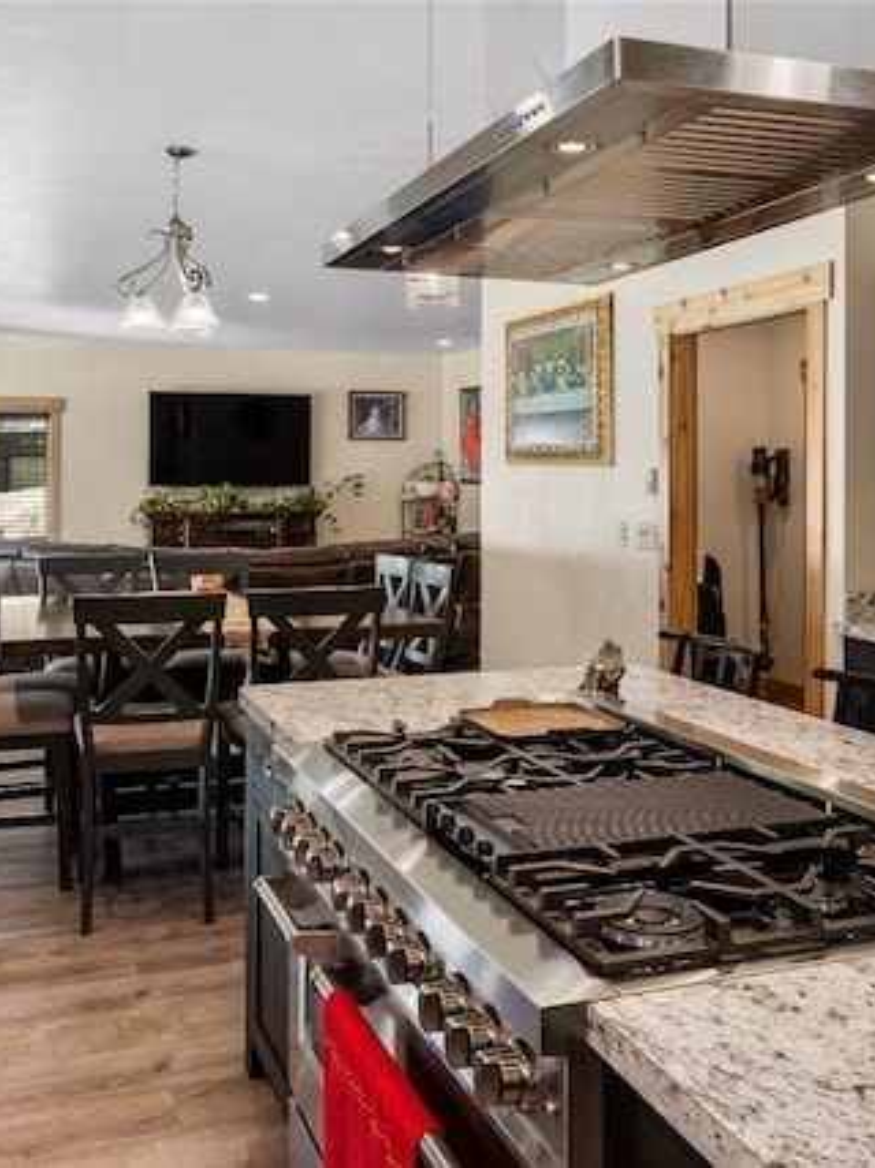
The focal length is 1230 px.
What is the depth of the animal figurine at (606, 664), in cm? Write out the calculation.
Opposite edges: (613, 640), (599, 694)
True size: about 11.3 cm
Size in the image = sqrt((613 - 599)^2 + (694 - 640)^2) = 56 px
Distance = focal length * true size / size in the image = 1230 * 11.3 / 56 = 248.2 cm
